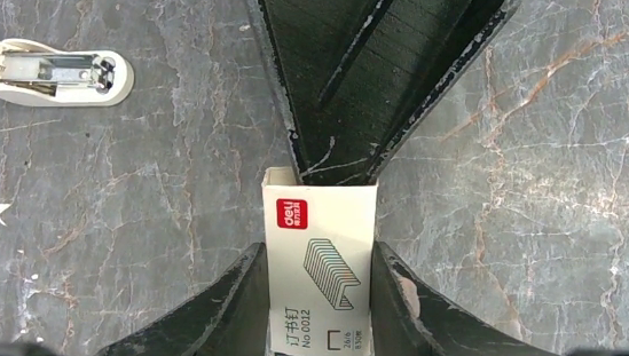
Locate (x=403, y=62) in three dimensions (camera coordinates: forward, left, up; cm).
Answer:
(12.2, -2.2, 2.8)

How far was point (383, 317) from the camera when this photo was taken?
4.34 inches

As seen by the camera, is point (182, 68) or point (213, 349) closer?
point (213, 349)

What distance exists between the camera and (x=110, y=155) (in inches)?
9.99

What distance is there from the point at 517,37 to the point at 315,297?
158 millimetres

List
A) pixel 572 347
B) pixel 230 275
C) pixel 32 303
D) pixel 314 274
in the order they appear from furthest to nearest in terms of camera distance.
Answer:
pixel 32 303, pixel 572 347, pixel 314 274, pixel 230 275

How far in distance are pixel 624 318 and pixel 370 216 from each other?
0.137 meters

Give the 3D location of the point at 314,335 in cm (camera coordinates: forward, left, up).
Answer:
(14.3, 0.0, -4.6)

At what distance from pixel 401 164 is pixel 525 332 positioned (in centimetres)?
8.8

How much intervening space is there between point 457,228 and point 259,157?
97 millimetres

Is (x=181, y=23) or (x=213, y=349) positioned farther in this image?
(x=181, y=23)

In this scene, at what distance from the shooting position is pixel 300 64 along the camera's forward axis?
0.402 feet

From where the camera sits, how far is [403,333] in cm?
8.2

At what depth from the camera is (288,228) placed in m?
0.133

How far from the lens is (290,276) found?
0.138 m

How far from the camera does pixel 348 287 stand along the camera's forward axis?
136 mm

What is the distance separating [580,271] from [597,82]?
0.082 m

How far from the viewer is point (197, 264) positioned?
23.4 cm

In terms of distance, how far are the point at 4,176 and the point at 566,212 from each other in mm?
278

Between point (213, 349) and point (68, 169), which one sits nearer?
point (213, 349)

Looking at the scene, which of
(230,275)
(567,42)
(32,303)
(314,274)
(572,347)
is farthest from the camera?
(32,303)

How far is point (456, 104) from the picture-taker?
0.734 ft

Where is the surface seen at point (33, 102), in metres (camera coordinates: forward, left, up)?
(0.259, 0.145, 0.039)
